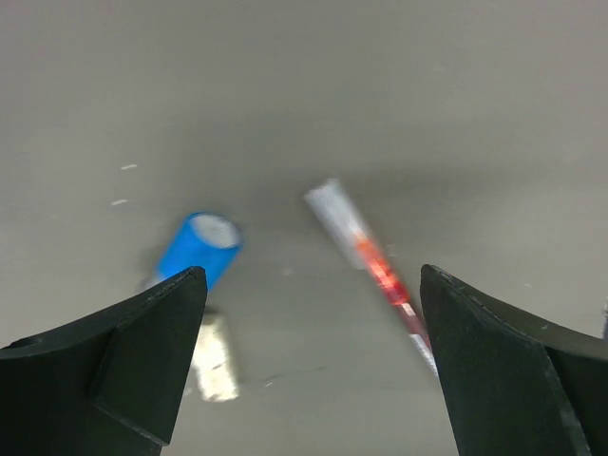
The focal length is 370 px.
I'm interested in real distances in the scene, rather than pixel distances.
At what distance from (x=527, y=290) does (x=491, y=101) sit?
0.086 meters

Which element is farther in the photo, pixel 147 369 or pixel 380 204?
pixel 380 204

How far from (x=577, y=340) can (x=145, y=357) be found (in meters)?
0.102

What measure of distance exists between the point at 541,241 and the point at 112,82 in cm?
19.9

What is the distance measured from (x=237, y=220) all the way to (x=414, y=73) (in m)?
0.101

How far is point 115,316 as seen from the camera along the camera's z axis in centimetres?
9.4

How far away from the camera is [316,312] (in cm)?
19.3

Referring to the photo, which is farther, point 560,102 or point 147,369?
point 560,102

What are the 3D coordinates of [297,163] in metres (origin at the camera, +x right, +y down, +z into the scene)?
(-0.005, -0.028, 0.163)

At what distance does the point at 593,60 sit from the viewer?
12.7 centimetres

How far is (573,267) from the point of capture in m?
0.158

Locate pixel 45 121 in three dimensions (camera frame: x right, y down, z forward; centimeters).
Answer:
(-12.8, -5.2, 17.8)

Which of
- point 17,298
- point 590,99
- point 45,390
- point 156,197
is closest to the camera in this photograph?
point 45,390

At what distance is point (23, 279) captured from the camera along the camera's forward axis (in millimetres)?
226

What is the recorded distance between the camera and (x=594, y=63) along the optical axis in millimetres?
128

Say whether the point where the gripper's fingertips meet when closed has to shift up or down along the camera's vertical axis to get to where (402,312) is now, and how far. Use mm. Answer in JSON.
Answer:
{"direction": "down", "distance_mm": 22}

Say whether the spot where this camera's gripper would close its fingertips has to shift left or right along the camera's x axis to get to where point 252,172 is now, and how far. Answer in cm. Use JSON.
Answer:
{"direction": "left", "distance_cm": 2.7}

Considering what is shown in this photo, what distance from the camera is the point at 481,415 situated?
0.312 ft

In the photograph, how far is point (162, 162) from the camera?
0.175 m

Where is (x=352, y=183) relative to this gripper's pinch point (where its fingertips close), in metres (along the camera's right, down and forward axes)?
(0.018, -0.039, 0.012)

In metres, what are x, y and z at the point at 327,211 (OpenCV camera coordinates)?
(0.008, -0.008, 0.167)

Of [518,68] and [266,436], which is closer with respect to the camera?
[518,68]

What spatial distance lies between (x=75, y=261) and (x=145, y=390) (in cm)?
14.8

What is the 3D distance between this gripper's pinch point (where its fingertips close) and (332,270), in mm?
34

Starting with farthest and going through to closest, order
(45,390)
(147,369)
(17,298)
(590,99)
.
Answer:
(17,298) → (590,99) → (147,369) → (45,390)

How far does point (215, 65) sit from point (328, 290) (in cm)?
11.5

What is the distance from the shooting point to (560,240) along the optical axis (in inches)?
6.08
